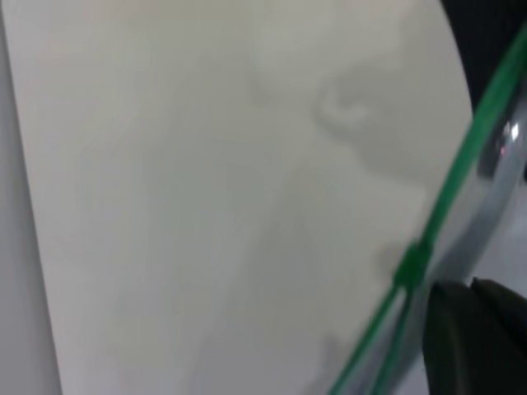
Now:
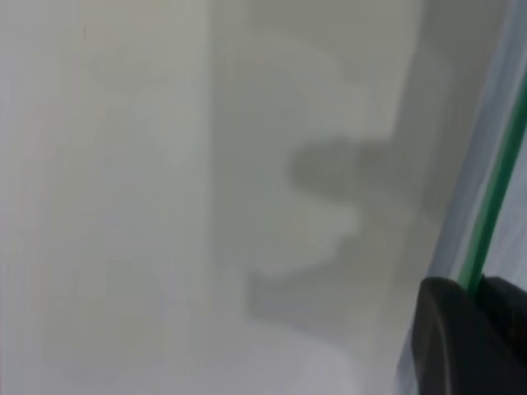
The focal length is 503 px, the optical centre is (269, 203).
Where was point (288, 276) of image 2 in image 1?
out of view
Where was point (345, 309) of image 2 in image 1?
out of view
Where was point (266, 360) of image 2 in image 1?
out of view
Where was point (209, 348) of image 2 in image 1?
out of view
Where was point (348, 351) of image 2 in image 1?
out of view
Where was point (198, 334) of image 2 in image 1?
out of view
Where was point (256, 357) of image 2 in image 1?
out of view
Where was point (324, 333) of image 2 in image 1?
out of view
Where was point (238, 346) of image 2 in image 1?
out of view
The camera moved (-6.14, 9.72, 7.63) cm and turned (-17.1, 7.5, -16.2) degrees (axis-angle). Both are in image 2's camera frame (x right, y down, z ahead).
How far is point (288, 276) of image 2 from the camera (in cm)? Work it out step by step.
Same point in image 1: out of view, so can't triangulate
Estimated depth ≈ 26.7 cm
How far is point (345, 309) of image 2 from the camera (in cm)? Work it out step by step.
Same point in image 1: out of view, so can't triangulate
Estimated depth ≈ 26.4 cm
